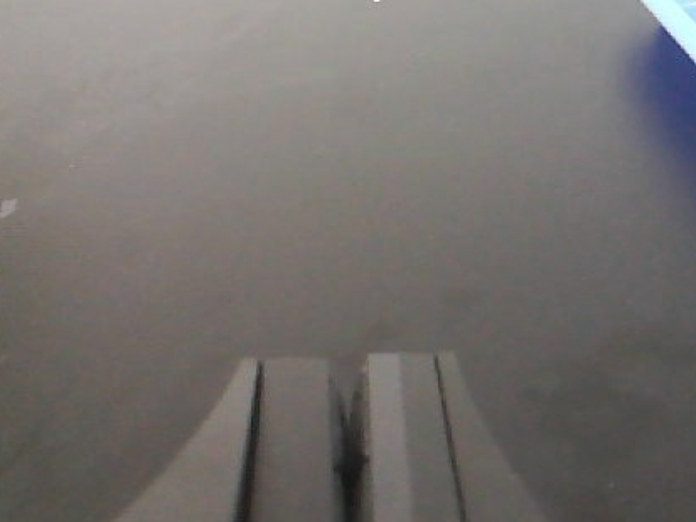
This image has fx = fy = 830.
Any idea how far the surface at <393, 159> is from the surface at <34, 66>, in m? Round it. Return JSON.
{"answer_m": 0.27}
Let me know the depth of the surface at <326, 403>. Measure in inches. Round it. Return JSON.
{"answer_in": 4}
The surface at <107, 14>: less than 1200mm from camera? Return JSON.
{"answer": true}
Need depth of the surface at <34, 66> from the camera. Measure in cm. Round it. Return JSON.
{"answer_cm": 53}
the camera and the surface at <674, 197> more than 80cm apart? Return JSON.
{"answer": false}
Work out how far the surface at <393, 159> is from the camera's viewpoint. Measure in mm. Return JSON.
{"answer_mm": 389}
